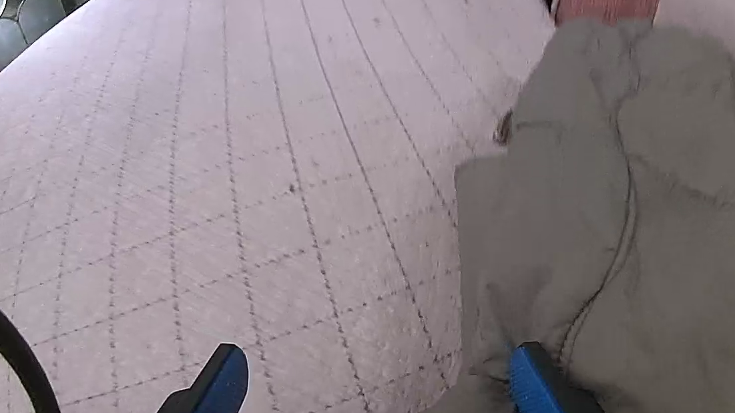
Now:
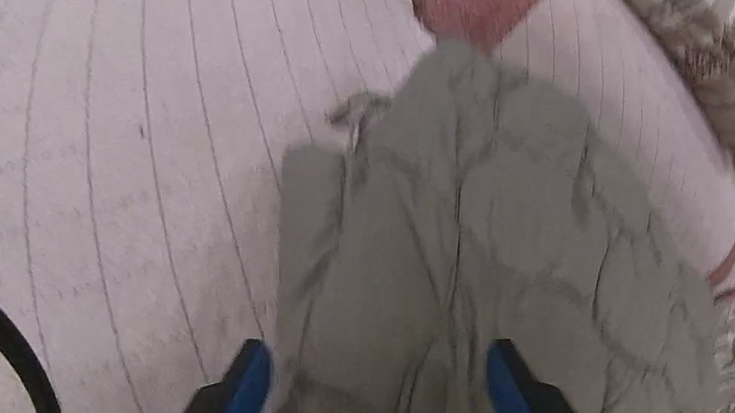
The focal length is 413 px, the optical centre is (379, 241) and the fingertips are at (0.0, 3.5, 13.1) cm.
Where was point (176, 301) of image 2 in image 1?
[343, 359]
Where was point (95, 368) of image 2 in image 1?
out of view
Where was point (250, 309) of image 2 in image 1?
[431, 361]
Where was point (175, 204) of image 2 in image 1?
[338, 258]
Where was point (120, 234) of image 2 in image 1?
[277, 294]
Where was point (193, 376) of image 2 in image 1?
out of view
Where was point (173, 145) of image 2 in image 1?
[329, 200]
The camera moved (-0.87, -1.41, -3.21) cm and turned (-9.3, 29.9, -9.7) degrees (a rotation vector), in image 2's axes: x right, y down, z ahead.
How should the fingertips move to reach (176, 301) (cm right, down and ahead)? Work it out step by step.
Same point in image 1: (343, 359)
Lens distortion: too large to triangulate
Depth ≈ 17.1 cm
Right of the camera ≈ -9.3 cm
Down from the camera ≈ 2.7 cm
From the fingertips = (right, down, depth) - fingertips = (-9.3, 2.7, 17.1) - (0.0, 3.5, 13.1) = (-9.3, -0.8, 4.0) cm
Would closing now pinch that exact spot? no
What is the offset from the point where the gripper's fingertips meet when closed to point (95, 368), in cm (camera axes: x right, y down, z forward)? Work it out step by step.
Same point in image 1: out of view, so can't triangulate
Depth ≈ 13.7 cm
Right of the camera ≈ -11.9 cm
Down from the camera ≈ 5.3 cm
From the fingertips = (right, down, depth) - fingertips = (-11.9, 5.3, 13.7) - (0.0, 3.5, 13.1) = (-11.9, 1.8, 0.6) cm
Would closing now pinch that exact spot? no
